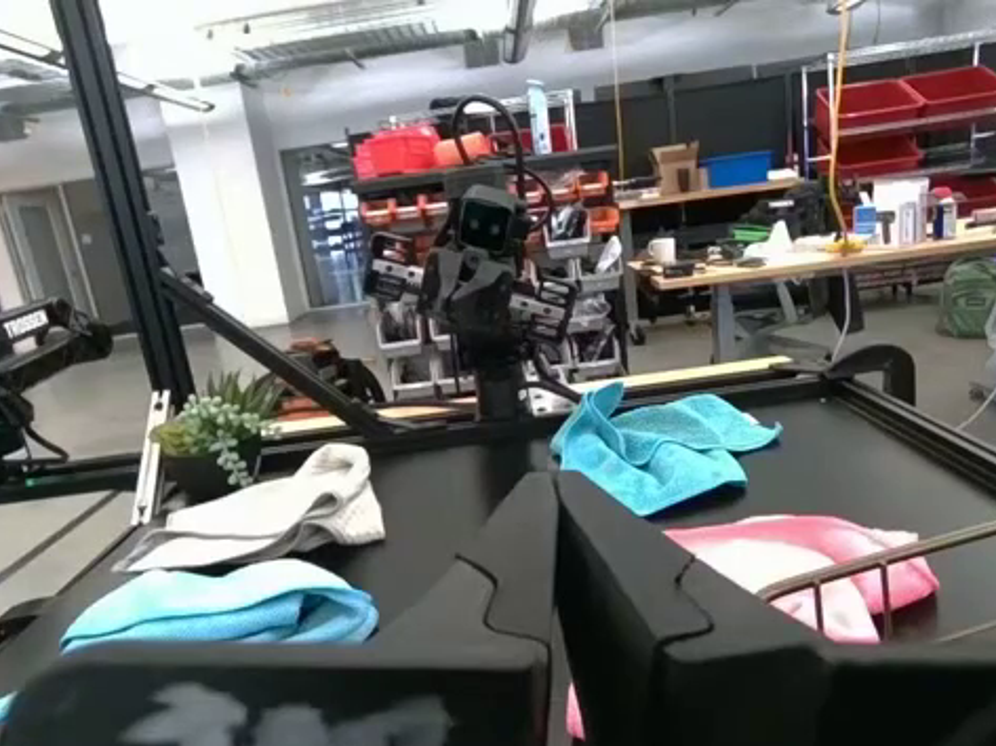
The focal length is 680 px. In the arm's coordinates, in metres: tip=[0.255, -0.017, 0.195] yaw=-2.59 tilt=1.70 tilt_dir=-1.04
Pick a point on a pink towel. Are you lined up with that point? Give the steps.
Pink towel: at (767, 548)
Spot straight below the gripper: below the picture
Error right in the picture: about 0.140 m
Error up in the picture: about 0.277 m
Picture right, in the arm's axes = (cos(yaw), sin(yaw)) = (cos(-2.59), sin(-2.59)) = (-0.852, -0.524)
Picture up, in the arm's axes = (-sin(yaw), cos(yaw)) = (0.524, -0.852)
Move = error right * picture right + error up * picture up = 0.140 * (-0.852, -0.524) + 0.277 * (0.524, -0.852) = (0.026, -0.309) m
New position = tip + move = (0.255, -0.017) + (0.026, -0.309) = (0.281, -0.326) m
Distance to move = sqrt(0.026^2 + (-0.309)^2) = 0.310 m
Lined up (within 0.02 m)? 0.310 >= 0.02, so no
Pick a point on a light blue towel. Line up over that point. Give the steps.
Light blue towel: at (281, 601)
Spot straight below the gripper: below the picture
Error right in the picture: about -0.156 m
Error up in the picture: about 0.262 m
Picture right, in the arm's axes = (cos(yaw), sin(yaw)) = (cos(-2.59), sin(-2.59)) = (-0.852, -0.524)
Picture up, in the arm's axes = (-sin(yaw), cos(yaw)) = (0.524, -0.852)
Move = error right * picture right + error up * picture up = -0.156 * (-0.852, -0.524) + 0.262 * (0.524, -0.852) = (0.270, -0.141) m
New position = tip + move = (0.255, -0.017) + (0.270, -0.141) = (0.525, -0.158) m
Distance to move = sqrt(0.270^2 + (-0.141)^2) = 0.305 m
Lined up already (within 0.02 m)? 0.305 >= 0.02, so no
